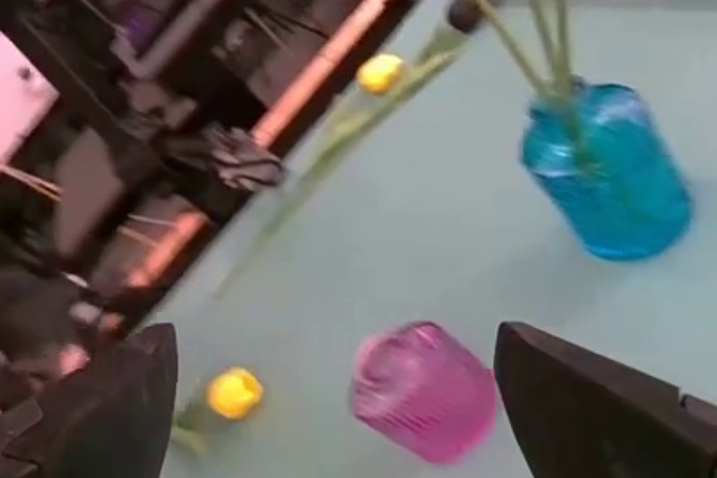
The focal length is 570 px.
[request] Which way should the blue vase near (610, 179) slide to reach the nearer side edge of the photo, right or left?
[reply] right
[request] If you rotated the image a full 360 degrees, which side of the pink vase near (421, 392) would the blue vase near (610, 179) be on, right or left?
[reply] right
[request] If you index the photo as a matrix with rows counted from the top, does the blue vase near (610, 179) sit in an earlier row than the pink vase near (421, 392)?
[reply] yes
